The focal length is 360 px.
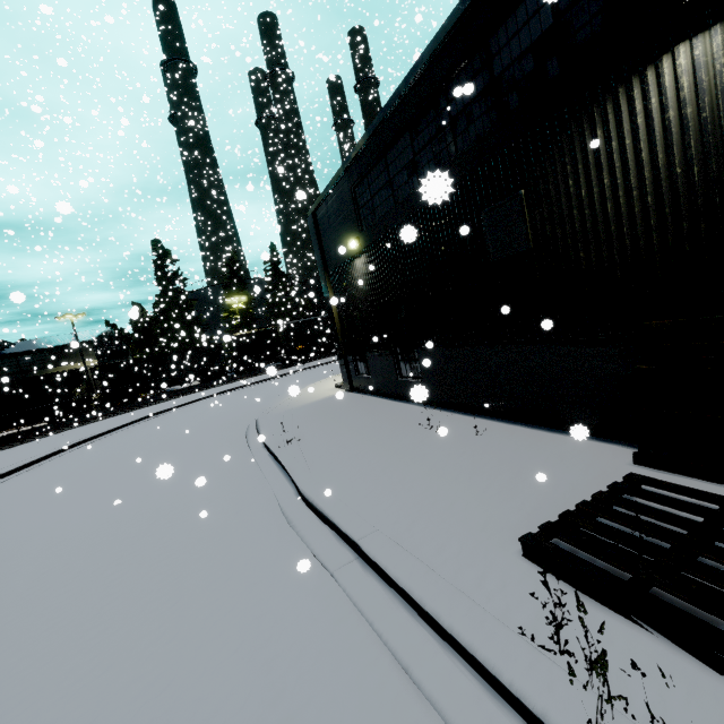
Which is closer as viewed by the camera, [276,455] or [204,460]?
[276,455]

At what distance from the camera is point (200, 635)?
155 inches

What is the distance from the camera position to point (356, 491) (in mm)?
6043

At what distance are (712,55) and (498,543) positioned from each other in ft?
19.1

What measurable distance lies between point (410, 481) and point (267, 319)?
52219 millimetres

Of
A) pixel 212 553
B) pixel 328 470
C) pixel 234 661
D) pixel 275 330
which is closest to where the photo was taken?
pixel 234 661

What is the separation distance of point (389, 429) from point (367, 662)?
604 cm

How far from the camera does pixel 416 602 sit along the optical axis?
11.4 ft

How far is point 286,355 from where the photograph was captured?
41562 millimetres

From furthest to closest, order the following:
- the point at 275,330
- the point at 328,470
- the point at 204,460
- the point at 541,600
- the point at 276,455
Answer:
1. the point at 275,330
2. the point at 204,460
3. the point at 276,455
4. the point at 328,470
5. the point at 541,600

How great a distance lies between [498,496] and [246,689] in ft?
11.7

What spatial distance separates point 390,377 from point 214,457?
242 inches

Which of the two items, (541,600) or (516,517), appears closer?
(541,600)

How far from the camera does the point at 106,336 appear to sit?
48.1 meters

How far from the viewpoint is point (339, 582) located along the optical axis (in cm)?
422

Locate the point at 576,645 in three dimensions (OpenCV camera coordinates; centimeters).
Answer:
(159, 210, 269)

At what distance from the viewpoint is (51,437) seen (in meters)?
24.3

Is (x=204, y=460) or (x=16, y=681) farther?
(x=204, y=460)

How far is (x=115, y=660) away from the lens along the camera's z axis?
3.87 m

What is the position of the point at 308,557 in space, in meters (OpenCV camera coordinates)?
(-0.73, 2.67, 4.95)

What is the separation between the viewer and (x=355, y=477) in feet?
21.7

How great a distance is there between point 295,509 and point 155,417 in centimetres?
2117

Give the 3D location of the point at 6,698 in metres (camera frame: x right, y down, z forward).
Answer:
(-3.60, 3.41, 3.67)
